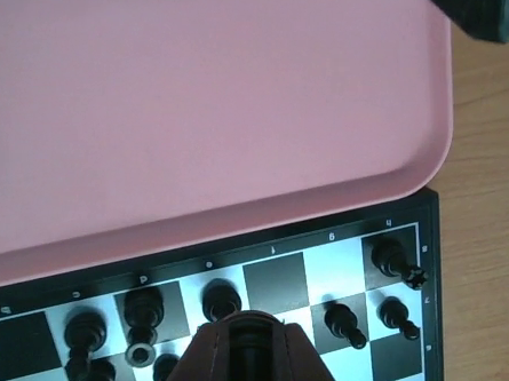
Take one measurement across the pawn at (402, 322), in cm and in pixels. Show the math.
Physical size ≈ 2.6 cm
Edge pixels: (382, 302), (418, 338)
Apparent size = √((418 − 382)² + (338 − 302)²) = 51 px
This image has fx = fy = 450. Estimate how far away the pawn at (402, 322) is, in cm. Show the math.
Distance from the camera = focal length × physical size ÷ apparent size = 450 × 2.6 ÷ 51 = 22.9 cm
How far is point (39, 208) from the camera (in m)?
0.21
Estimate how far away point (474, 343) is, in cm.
28.4
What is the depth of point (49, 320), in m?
0.21
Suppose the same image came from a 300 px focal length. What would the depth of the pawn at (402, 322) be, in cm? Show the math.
Distance from the camera = focal length × physical size ÷ apparent size = 300 × 2.6 ÷ 51 = 15.3 cm
